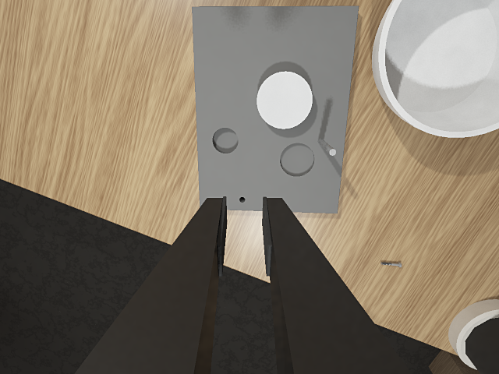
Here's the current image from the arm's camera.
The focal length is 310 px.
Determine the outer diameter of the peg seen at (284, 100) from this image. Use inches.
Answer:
2
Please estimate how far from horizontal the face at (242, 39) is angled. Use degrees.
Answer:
0
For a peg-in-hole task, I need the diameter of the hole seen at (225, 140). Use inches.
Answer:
1
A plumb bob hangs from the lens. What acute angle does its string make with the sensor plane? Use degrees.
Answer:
73
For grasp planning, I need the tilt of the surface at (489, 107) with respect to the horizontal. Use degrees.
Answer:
77
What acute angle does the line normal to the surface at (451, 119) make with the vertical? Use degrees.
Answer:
75
